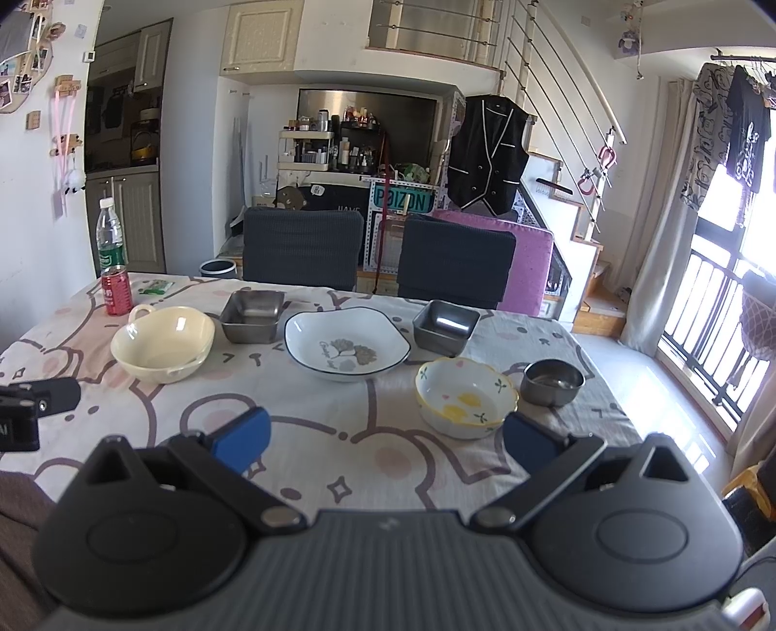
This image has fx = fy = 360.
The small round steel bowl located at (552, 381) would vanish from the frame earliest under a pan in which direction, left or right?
left
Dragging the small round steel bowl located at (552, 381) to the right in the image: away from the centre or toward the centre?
away from the centre
